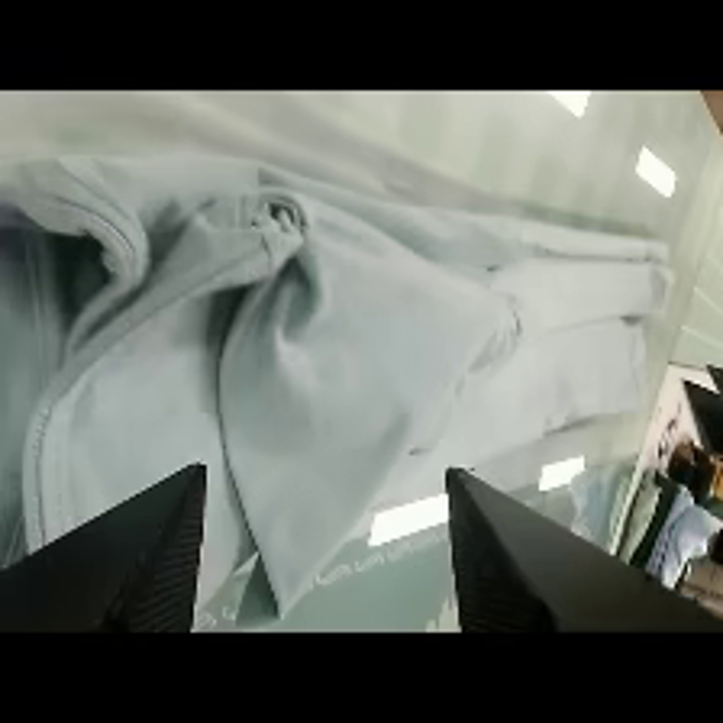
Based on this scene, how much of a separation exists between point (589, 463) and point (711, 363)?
1.618 feet

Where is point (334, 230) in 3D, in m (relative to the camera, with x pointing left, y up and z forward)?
(0.001, 0.055, 0.298)

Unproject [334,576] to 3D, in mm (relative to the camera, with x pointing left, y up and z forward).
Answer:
(1, -104, 399)

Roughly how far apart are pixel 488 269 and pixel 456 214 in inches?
2.32

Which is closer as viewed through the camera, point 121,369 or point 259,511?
point 121,369

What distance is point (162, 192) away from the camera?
0.24m

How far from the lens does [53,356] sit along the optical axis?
0.23 m

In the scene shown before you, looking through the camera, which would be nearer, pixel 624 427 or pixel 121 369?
pixel 121 369

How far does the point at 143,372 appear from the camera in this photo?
0.846 ft

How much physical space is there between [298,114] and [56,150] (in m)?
0.10

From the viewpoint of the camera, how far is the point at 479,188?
0.41 metres

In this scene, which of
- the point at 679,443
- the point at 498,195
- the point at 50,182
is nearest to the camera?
the point at 50,182

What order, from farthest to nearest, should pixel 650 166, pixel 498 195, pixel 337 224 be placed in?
pixel 650 166 → pixel 498 195 → pixel 337 224

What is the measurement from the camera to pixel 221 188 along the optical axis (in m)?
0.26

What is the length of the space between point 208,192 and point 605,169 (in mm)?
386

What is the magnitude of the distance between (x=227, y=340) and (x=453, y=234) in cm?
16.6

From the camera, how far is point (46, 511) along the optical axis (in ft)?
0.79

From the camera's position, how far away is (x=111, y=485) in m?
0.26

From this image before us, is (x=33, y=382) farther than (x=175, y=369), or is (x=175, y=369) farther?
(x=175, y=369)

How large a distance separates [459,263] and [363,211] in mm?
99

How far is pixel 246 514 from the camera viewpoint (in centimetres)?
31.8

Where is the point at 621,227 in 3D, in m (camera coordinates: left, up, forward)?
(-0.227, 0.117, 0.619)

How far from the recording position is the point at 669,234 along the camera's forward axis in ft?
2.43
